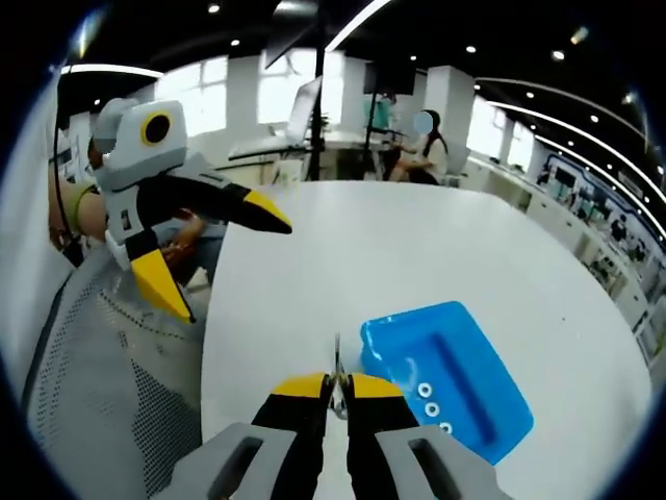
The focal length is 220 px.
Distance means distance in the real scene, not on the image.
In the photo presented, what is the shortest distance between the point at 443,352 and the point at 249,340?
0.719 feet

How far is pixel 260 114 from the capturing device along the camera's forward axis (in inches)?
120.29

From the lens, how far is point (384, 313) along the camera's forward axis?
266mm

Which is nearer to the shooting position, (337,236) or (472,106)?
(337,236)

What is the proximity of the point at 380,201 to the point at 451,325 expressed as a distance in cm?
41.7

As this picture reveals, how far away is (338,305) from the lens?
27.1 centimetres

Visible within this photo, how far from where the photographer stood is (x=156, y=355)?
0.536ft

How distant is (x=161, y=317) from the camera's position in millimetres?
187

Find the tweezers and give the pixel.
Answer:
[335,359]

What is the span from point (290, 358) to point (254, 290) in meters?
0.115

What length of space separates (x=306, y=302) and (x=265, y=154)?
1.780 feet

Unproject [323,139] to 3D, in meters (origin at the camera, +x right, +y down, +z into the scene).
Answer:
(-0.050, -0.497, 0.754)

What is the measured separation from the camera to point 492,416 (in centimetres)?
13.7

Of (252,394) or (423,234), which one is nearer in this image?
(252,394)

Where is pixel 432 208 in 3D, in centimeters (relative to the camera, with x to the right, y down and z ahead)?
(27.1, -16.2, 56.2)

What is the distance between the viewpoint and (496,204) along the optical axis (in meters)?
0.741

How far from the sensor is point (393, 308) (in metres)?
0.273

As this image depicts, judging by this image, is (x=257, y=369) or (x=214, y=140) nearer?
(x=257, y=369)
